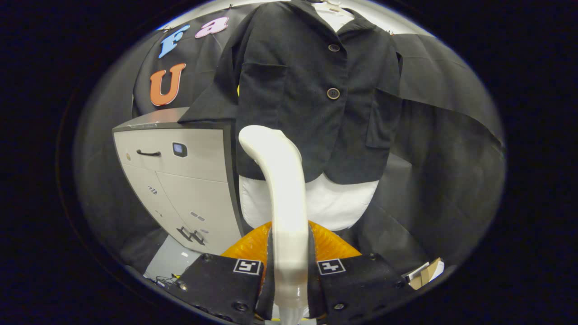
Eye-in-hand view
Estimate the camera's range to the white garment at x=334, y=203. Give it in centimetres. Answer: approximately 34.9 centimetres
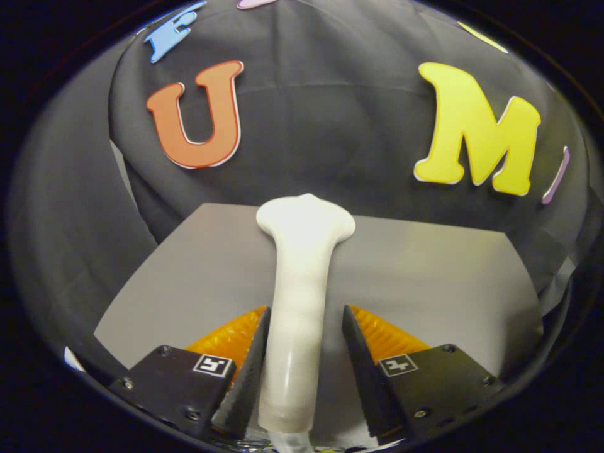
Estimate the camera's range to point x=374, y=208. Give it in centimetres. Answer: approximately 40.1 centimetres
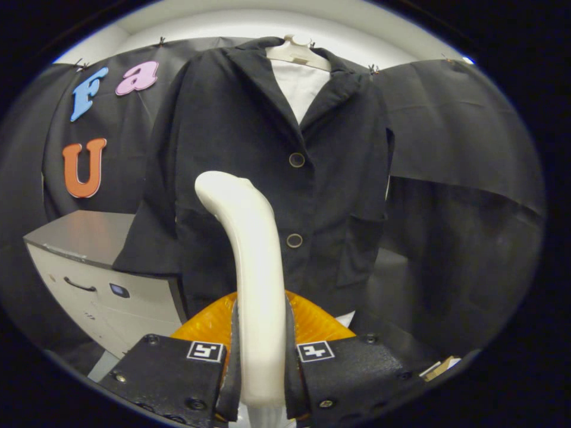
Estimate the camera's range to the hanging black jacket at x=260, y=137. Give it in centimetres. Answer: approximately 24.0 centimetres
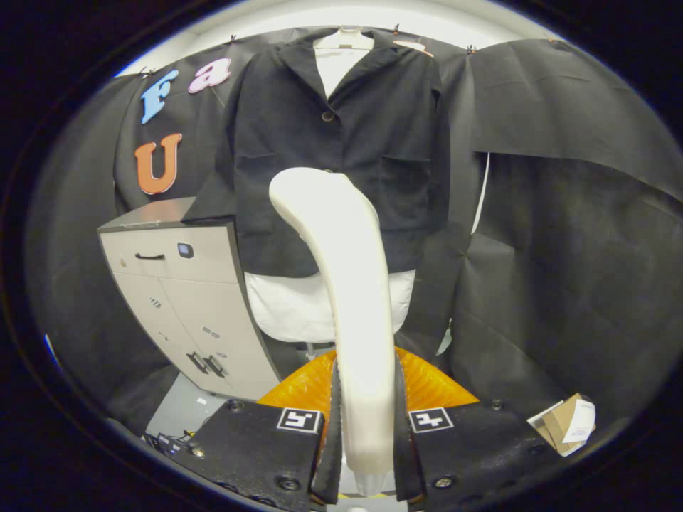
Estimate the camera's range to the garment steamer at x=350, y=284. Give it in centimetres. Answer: approximately 11.1 centimetres
